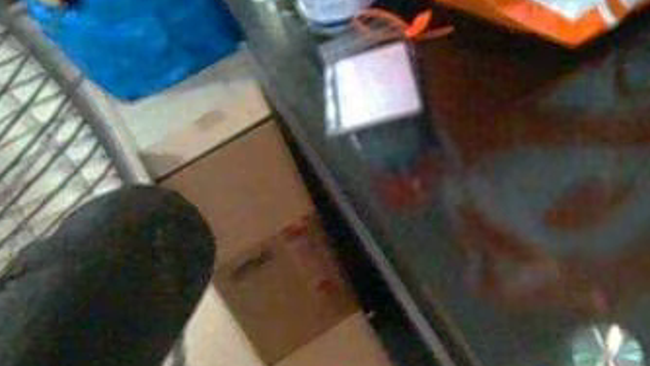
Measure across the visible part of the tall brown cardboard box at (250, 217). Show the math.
Physical size ~ 27.2 cm
Edges: (217, 149), (311, 340)
Size in the image = sqrt((311 - 217)**2 + (340 - 149)**2) = 213 px
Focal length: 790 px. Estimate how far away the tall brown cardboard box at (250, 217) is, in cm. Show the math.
Distance = focal length * physical size / size in the image = 790 * 27.2 / 213 = 100.9 cm
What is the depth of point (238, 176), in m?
0.94
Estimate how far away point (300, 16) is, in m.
0.59
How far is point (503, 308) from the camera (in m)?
0.36
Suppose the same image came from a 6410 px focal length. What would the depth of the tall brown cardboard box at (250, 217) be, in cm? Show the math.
Distance = focal length * physical size / size in the image = 6410 * 27.2 / 213 = 818.6 cm
